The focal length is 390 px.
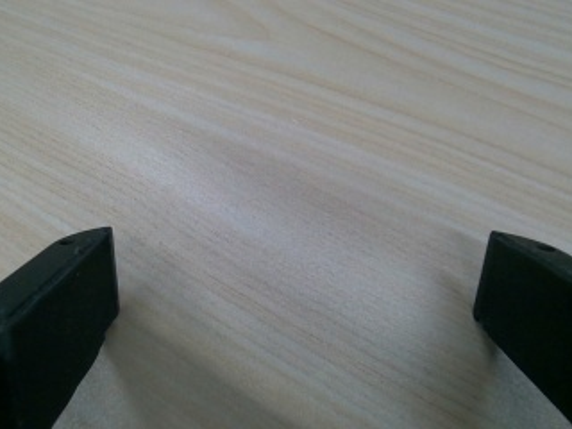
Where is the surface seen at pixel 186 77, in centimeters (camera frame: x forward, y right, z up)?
(13.5, -3.5, 4.9)

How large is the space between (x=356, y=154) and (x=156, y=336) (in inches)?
3.13

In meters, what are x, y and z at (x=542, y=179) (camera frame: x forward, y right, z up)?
(0.124, 0.078, 0.011)

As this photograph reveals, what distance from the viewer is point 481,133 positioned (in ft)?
0.431

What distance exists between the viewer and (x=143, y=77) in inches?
5.28

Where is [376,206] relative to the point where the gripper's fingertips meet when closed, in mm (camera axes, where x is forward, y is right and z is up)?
(4, 26, 9)

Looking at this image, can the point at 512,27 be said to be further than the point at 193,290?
Yes

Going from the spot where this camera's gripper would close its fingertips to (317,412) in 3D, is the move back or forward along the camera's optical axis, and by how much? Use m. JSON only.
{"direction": "back", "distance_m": 0.022}

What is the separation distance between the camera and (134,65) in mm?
137

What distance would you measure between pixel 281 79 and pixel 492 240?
0.289 ft

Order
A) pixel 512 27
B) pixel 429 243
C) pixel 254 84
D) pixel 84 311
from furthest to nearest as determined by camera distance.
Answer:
1. pixel 512 27
2. pixel 254 84
3. pixel 429 243
4. pixel 84 311

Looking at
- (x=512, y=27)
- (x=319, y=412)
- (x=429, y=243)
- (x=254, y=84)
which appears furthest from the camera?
(x=512, y=27)

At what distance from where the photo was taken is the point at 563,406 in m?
0.068

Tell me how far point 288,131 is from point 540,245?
3.00 inches

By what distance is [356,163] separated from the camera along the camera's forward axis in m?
0.123

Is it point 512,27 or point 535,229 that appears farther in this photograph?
point 512,27

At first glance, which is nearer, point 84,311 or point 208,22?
point 84,311

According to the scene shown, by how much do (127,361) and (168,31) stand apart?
0.120 m

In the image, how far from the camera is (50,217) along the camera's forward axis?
0.108 meters

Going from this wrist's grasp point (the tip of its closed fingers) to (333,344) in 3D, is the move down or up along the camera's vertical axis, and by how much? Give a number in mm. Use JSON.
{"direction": "down", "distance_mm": 26}

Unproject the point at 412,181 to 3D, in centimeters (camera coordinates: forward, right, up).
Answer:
(12.1, 3.8, 1.0)

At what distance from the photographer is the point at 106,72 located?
134 mm

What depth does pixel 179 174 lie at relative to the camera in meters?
0.117

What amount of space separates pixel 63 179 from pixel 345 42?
11.1cm

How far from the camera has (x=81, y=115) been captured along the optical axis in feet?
0.410

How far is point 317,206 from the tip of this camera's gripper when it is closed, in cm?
1.3

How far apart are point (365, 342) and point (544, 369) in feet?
0.123
